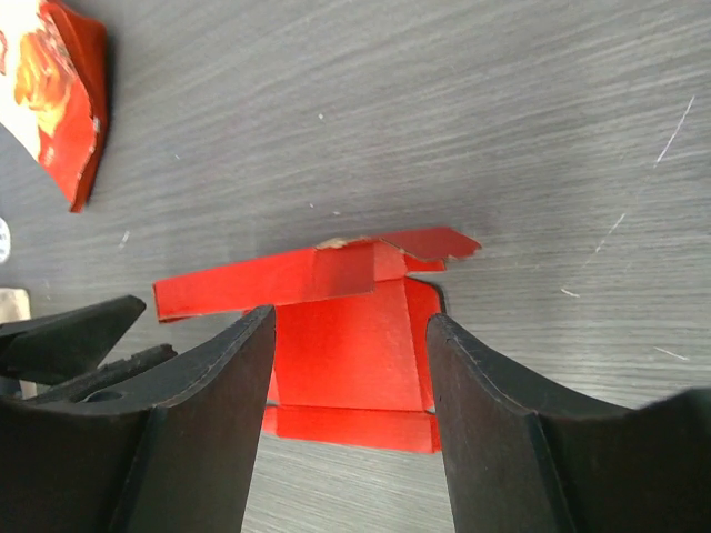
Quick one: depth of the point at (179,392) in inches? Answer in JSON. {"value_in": 3.0}
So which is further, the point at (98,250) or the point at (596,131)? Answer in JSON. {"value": "point at (98,250)"}
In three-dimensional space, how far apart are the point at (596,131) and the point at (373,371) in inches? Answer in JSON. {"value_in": 6.9}
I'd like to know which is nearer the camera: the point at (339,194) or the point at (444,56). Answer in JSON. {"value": "point at (444,56)"}
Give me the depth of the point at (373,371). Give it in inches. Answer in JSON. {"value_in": 10.6}
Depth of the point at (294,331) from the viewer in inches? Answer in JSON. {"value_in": 11.8}
